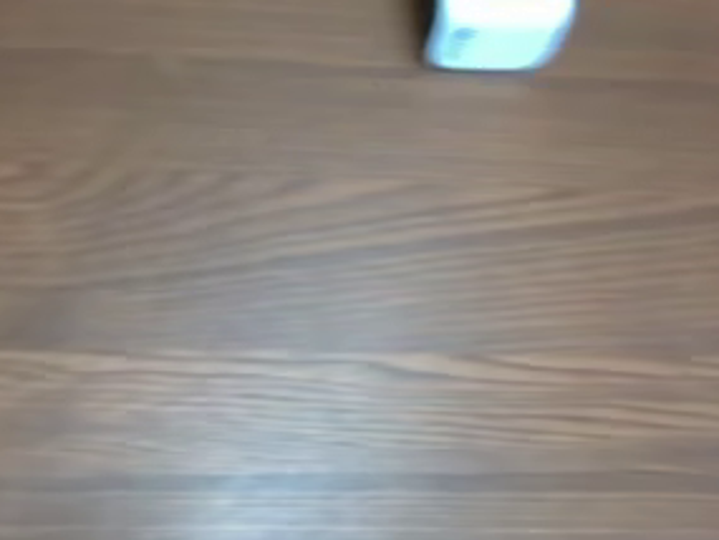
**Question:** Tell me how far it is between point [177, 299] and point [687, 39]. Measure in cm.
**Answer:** Approximately 45.4 cm.

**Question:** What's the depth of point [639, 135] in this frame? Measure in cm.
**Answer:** Approximately 62.0 cm.

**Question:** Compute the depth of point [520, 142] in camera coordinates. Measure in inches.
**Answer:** Approximately 23.3 in.

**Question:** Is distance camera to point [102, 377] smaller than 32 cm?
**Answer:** No.

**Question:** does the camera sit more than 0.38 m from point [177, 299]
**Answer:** Yes.

